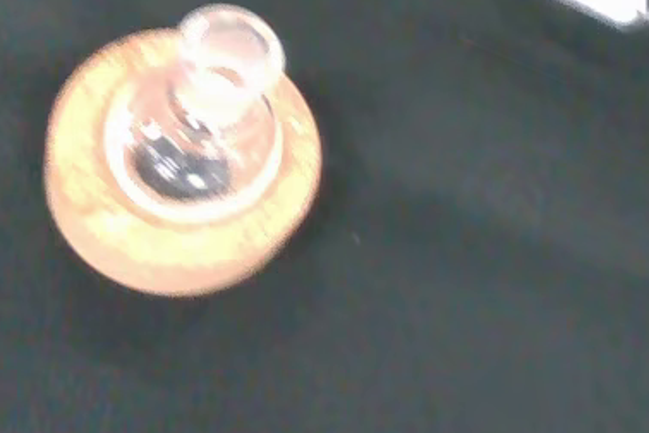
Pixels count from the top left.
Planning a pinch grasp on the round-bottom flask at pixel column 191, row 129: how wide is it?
about 4.8cm
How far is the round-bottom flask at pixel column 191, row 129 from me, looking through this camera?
about 29.1cm
